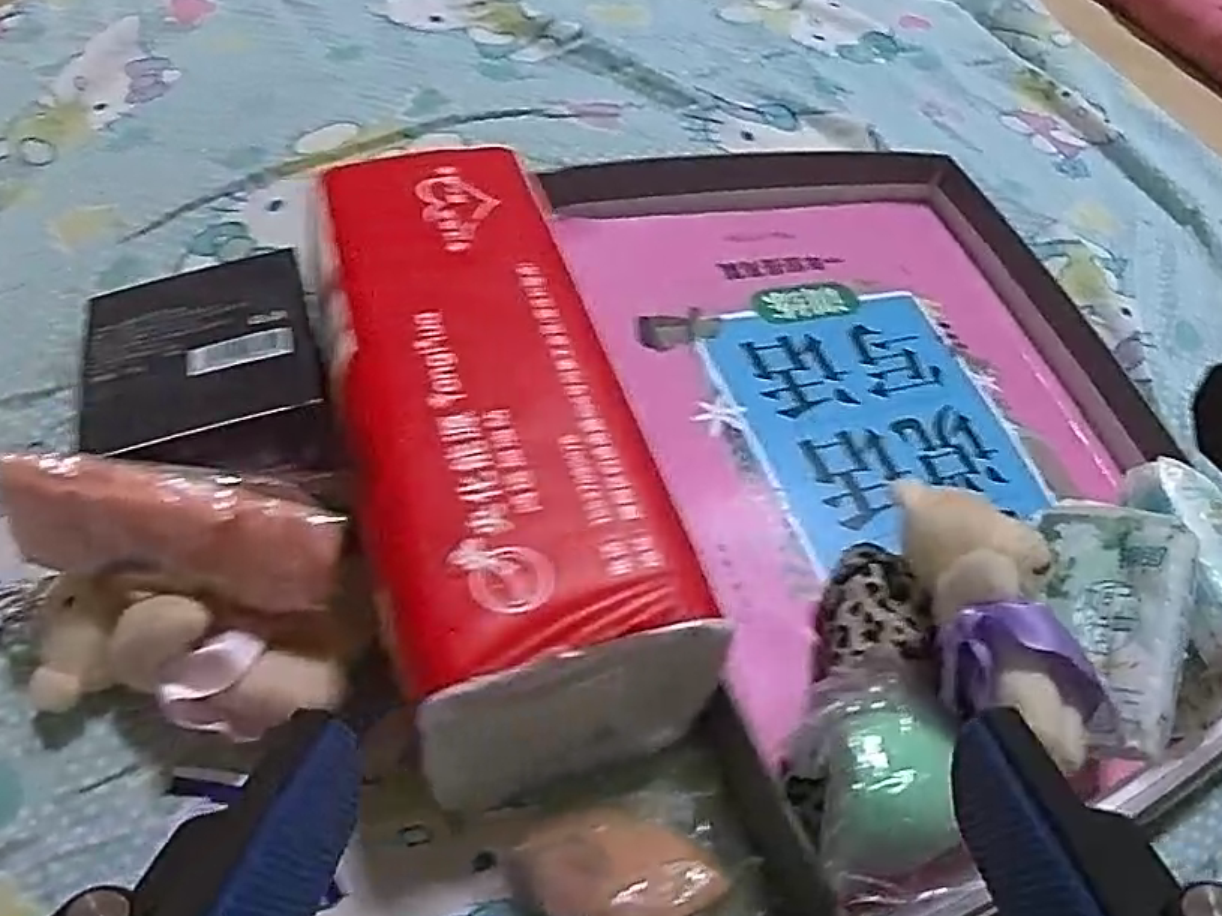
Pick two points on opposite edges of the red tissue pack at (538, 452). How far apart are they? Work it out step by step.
Actual size ≈ 7.0 cm
Opposite edges: (356, 501), (637, 426)
Size in pixels = sqrt((637 - 356)^2 + (501 - 426)^2) = 291 px
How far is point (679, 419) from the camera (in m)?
0.33
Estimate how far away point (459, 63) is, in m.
0.46
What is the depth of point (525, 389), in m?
0.23
